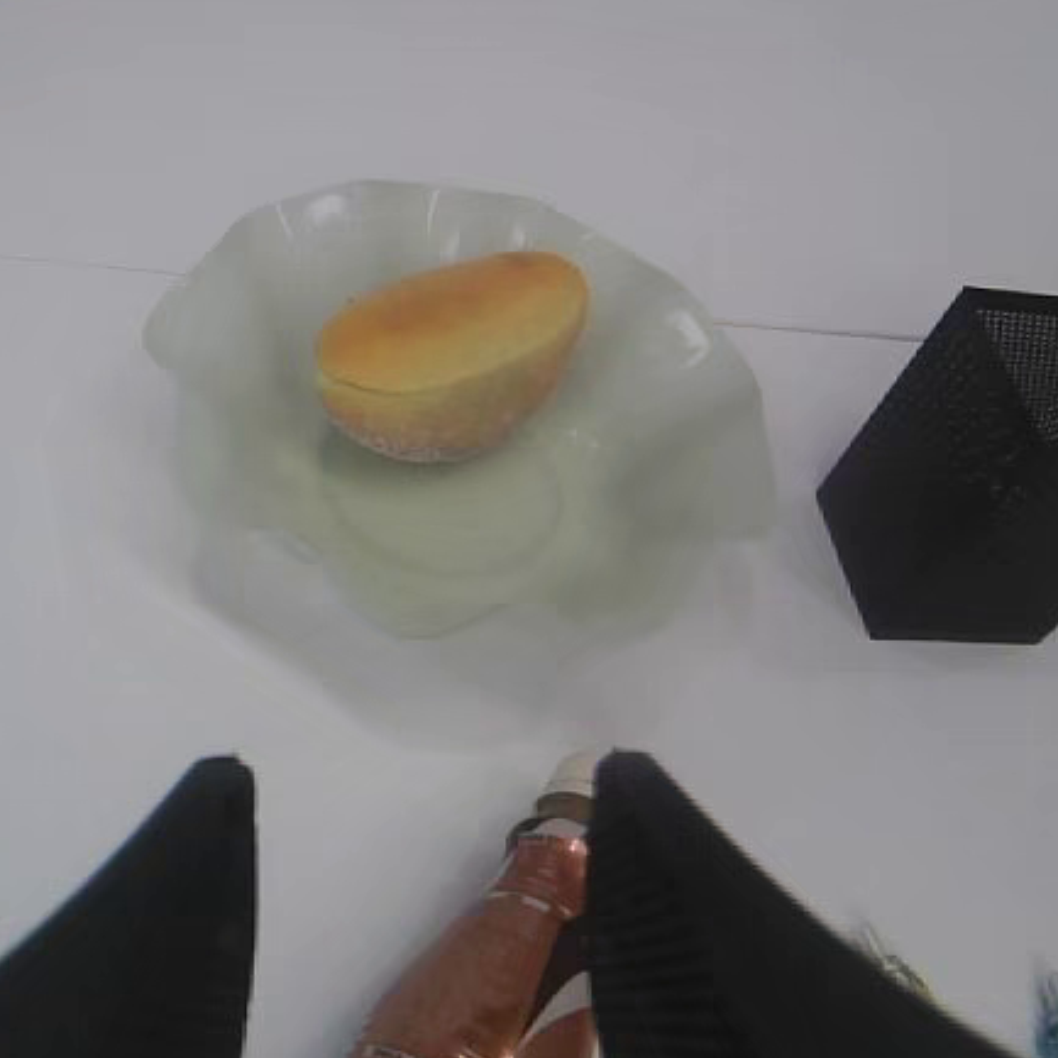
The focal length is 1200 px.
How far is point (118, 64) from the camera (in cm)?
58.3
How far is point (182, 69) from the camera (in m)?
0.590
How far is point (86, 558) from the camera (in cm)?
40.2
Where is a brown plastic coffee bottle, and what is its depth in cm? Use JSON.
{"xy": [475, 1051], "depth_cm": 26.9}
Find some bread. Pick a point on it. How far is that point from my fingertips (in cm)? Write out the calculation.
Where the fingertips would meet: at (425, 841), depth ~ 12.0 cm
Bread: at (436, 362), depth ~ 40.5 cm
Forward = object depth - fingertip depth = 40.5 - 12.0 = 28.5 cm
Right of the fingertips ~ 0.9 cm
Down from the fingertips ~ -8.6 cm
Total distance = sqrt(forward**2 + right**2 + down**2) = sqrt(28.5**2 + 0.9**2 + (-8.6)**2) = 29.8 cm
